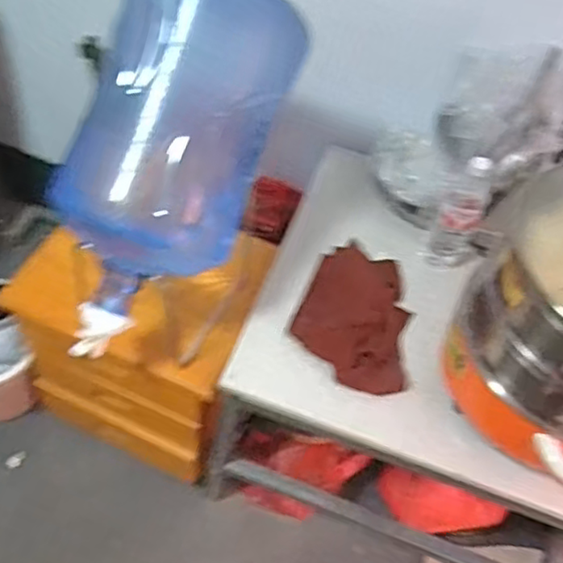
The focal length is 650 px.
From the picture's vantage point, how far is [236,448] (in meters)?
1.32

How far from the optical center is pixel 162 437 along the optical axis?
135.4 centimetres

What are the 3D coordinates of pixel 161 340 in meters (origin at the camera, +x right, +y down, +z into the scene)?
(-0.197, 0.097, 1.050)

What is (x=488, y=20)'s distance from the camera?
59.99 inches

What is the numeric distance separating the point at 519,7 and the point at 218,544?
1.35 m

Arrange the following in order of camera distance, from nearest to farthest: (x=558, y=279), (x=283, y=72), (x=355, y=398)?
(x=558, y=279), (x=283, y=72), (x=355, y=398)

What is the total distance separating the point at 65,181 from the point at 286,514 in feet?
2.92

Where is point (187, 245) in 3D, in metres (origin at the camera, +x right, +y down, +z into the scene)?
(-0.127, -0.049, 0.868)

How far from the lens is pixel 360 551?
1408 mm

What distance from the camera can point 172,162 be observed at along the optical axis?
31.54 inches

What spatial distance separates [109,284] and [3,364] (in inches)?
23.12

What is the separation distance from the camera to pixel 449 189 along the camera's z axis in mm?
1090

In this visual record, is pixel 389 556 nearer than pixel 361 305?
No

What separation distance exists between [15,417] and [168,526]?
459 mm

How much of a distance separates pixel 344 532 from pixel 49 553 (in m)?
0.63

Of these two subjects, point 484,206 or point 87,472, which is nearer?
point 484,206

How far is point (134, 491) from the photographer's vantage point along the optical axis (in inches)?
53.64

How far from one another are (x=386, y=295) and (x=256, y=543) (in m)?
0.64

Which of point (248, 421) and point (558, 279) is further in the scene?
point (248, 421)

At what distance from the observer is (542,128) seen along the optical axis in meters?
1.04

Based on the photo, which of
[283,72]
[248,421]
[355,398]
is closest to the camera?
[283,72]

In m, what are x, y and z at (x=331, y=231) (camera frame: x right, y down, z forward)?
(0.092, -0.092, 1.196)

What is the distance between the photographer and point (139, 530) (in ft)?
4.33
